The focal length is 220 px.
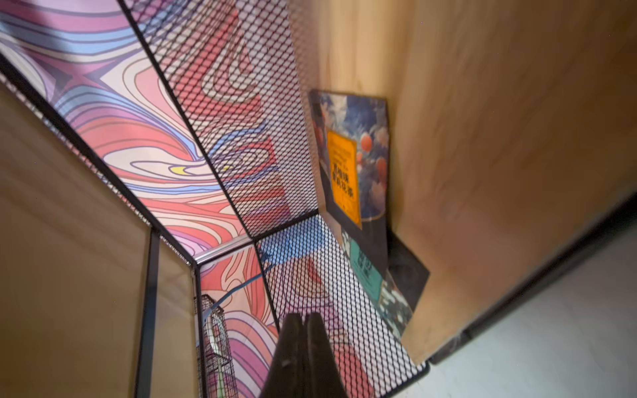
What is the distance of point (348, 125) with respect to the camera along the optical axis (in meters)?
0.11

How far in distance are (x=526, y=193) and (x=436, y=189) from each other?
2.6cm

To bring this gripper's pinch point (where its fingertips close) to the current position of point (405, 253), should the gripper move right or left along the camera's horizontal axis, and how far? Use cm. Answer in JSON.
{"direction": "right", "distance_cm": 4.7}

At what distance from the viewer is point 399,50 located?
70 mm

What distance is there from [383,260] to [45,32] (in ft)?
1.74

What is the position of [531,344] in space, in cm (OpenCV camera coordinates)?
(8.1, 4.9, 8.1)

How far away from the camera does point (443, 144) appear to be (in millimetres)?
67

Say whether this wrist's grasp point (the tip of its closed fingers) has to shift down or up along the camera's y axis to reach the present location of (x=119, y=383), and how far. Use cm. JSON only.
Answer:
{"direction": "down", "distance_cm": 2.8}

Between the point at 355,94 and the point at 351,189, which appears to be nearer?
the point at 355,94

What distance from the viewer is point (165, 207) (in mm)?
564

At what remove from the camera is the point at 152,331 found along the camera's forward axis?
0.442 feet

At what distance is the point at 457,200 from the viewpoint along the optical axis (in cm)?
7.1

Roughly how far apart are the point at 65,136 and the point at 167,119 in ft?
1.21

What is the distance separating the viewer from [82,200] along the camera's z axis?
0.404 ft

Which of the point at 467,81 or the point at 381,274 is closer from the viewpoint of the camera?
the point at 467,81

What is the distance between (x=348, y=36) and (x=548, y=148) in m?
0.08

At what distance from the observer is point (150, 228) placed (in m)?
0.18

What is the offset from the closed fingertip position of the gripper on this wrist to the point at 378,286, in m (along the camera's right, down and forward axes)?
(0.048, 0.006, 0.061)

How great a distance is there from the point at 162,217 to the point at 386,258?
2.031 feet

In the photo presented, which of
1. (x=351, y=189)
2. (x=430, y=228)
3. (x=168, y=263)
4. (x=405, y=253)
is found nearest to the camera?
(x=430, y=228)

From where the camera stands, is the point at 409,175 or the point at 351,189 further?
the point at 351,189

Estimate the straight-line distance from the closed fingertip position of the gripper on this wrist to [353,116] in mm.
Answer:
90

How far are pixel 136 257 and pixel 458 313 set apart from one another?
0.19 m

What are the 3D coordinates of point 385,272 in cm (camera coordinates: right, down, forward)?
(4.7, 4.2, 13.6)

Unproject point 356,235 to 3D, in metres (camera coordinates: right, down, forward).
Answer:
(0.033, 0.024, 0.157)

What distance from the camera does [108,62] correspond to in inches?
14.21

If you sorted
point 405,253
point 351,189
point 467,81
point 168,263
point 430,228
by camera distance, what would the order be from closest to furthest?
point 467,81 < point 430,228 < point 405,253 < point 351,189 < point 168,263
